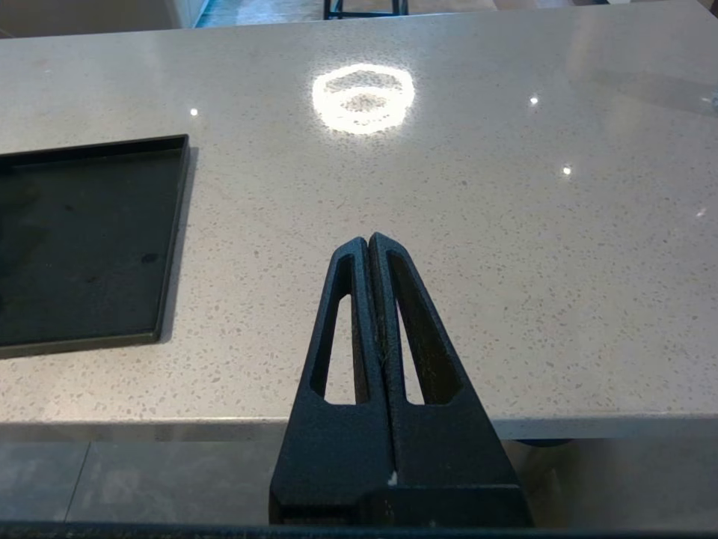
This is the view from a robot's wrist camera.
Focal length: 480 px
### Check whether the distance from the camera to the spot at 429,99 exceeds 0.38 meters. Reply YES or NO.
YES

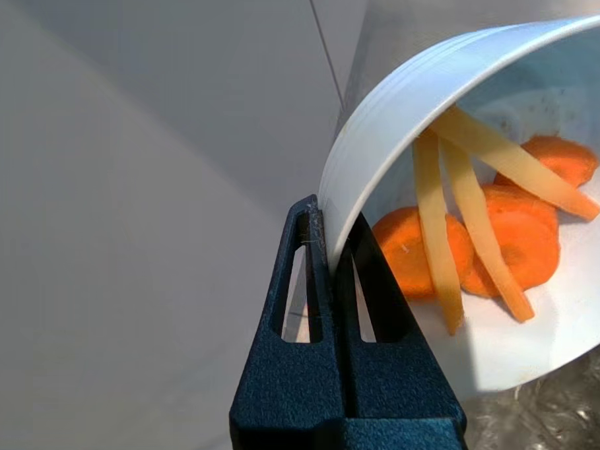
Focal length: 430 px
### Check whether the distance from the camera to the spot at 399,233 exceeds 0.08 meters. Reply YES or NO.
YES

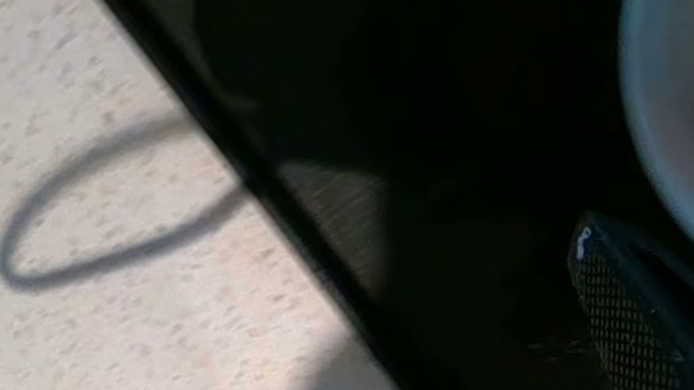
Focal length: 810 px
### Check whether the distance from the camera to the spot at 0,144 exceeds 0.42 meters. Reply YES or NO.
NO

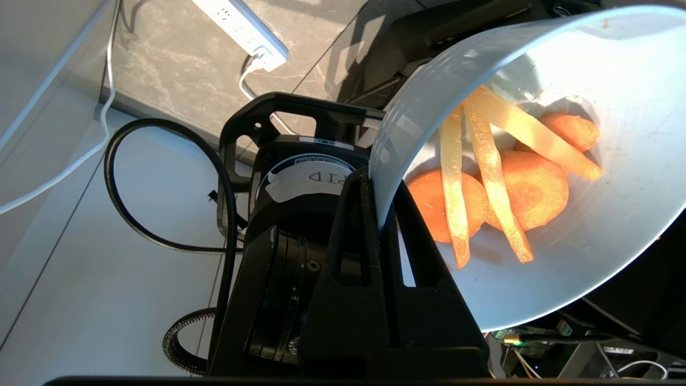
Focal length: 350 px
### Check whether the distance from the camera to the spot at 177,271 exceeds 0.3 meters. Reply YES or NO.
YES

